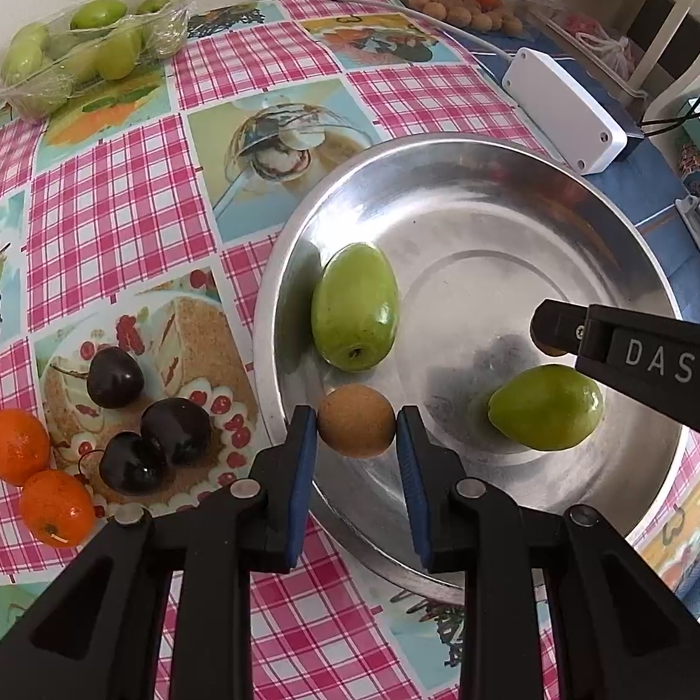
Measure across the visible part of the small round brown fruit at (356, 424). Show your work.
Physical size ≈ 2.5 cm
Edge pixels: (356, 383), (356, 457)
Apparent size = 457 − 383 = 74 px
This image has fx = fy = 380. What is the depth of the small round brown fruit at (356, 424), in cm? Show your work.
Depth = focal length × physical size ÷ apparent size = 380 × 2.5 ÷ 74 = 12.8 cm
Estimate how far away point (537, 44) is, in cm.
33.8
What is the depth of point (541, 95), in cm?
24.4
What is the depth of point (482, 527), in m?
0.061
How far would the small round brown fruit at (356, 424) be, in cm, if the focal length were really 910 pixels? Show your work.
Depth = focal length × physical size ÷ apparent size = 910 × 2.5 ÷ 74 = 30.7 cm
